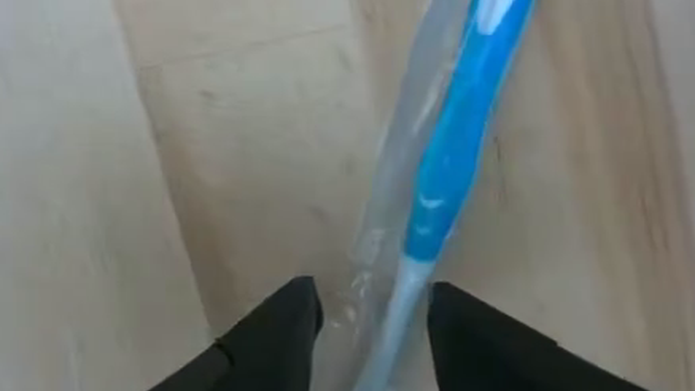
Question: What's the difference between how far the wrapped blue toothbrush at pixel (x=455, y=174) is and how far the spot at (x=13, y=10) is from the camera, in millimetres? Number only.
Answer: 27

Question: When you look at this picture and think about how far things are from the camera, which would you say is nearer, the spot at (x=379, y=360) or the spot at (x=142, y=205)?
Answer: spot at (x=142, y=205)

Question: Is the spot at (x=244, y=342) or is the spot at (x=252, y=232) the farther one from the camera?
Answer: spot at (x=252, y=232)

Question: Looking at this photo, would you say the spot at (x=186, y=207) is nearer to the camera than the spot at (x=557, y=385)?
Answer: No

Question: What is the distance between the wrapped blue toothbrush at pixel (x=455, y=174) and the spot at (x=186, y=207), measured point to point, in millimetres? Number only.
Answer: 63

